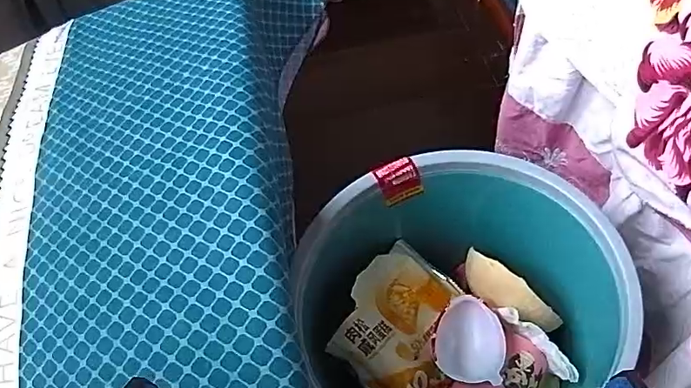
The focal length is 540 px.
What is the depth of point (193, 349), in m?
0.27
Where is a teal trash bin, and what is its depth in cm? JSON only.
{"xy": [602, 297], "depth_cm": 35.5}
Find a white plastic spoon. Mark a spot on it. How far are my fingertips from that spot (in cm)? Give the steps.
Where the fingertips would meet: pixel (388, 379), depth ≈ 12.9 cm
White plastic spoon: pixel (469, 343), depth ≈ 37.0 cm
Forward = object depth − fingertip depth = 37.0 − 12.9 = 24.1 cm
Right of the fingertips ≈ 6.0 cm
Down from the fingertips ≈ 4.2 cm
Distance = √(forward² + right² + down²) = √(24.1² + 6.0² + 4.2²) = 25.2 cm
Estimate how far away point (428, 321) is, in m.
0.39
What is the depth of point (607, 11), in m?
0.40
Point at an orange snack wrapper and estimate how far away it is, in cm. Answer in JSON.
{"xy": [393, 332], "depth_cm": 38.1}
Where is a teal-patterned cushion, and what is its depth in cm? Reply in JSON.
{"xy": [184, 228], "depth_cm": 31.4}
